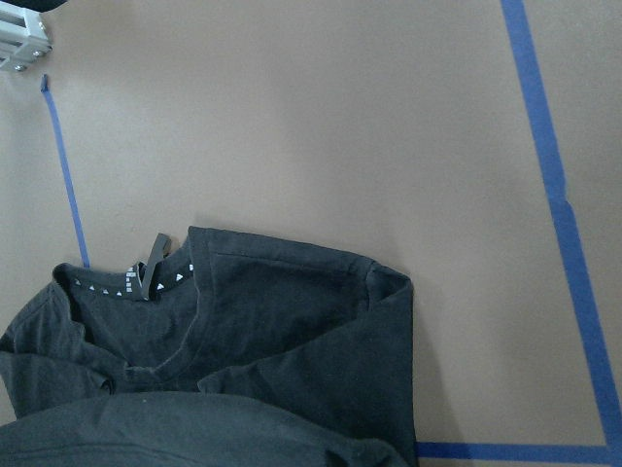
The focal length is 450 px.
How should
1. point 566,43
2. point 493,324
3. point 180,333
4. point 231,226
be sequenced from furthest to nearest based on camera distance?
point 180,333
point 231,226
point 493,324
point 566,43

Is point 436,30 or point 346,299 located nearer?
point 436,30

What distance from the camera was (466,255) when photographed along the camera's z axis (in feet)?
0.826

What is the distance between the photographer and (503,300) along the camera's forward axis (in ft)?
0.800

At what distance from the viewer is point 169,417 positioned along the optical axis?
305mm

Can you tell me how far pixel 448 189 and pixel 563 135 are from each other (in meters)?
0.062

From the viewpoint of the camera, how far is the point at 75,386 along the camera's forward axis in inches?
17.72

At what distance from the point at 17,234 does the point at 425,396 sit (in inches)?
17.94

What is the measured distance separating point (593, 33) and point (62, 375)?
0.517 metres

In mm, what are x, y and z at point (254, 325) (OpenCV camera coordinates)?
(-42, 68, 327)

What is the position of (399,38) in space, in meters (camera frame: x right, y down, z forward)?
(0.051, -0.112, 0.259)

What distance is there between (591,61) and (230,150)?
0.741ft

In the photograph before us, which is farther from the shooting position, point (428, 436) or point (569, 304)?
point (428, 436)

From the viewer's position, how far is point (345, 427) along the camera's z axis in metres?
0.288

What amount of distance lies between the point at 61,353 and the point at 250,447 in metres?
0.285

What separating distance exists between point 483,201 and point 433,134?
0.154ft

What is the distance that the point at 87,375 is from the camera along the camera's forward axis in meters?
0.436

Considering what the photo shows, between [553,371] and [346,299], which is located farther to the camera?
[346,299]

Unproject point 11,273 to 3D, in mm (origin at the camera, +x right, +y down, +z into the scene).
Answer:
(-337, 47, 502)

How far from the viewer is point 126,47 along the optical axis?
375 mm

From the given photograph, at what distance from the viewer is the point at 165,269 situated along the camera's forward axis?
36.9 centimetres

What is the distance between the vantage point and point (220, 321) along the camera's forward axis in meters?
0.342

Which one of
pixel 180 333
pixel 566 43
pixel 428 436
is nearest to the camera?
pixel 566 43
